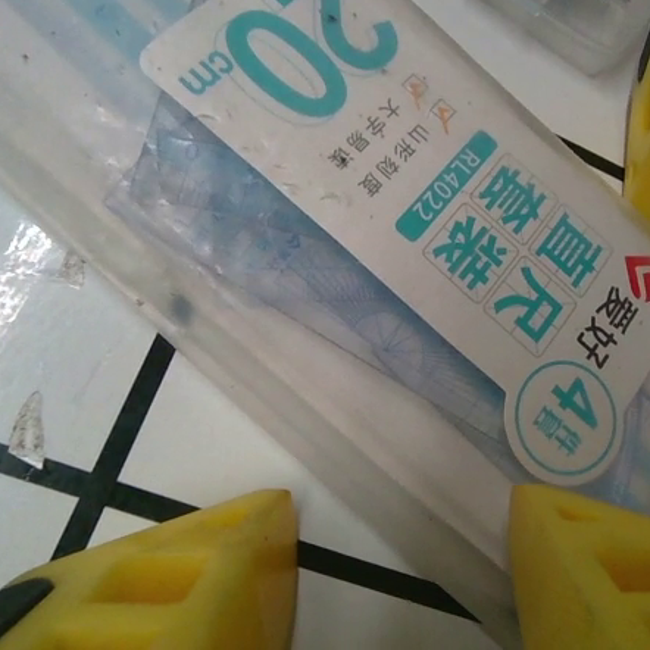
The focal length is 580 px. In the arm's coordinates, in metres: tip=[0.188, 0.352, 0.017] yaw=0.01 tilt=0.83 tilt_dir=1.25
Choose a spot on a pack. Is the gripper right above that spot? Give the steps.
Pack: at (399, 238)
Going straight down, the gripper lands at: (383, 515)
Gap right in the picture ≈ 0.000 m
Gap up in the picture ≈ 0.047 m
Picture right, in the arm's axes = (cos(yaw), sin(yaw)) = (cos(0.01), sin(0.01)) = (1.000, 0.010)
Picture up, in the arm's axes = (-sin(yaw), cos(yaw)) = (-0.010, 1.000)
Move = gap right × picture right + gap up × picture up = 0.000 × (1.000, 0.010) + 0.047 × (-0.010, 1.000) = (0.000, 0.047) m
Goal = tip + move = (0.188, 0.352) + (0.000, 0.047) = (0.188, 0.399) m
Distance to move = √(0.000² + 0.047²) = 0.047 m
Lined up (within 0.02 m)? 0.047 ≥ 0.02, so no
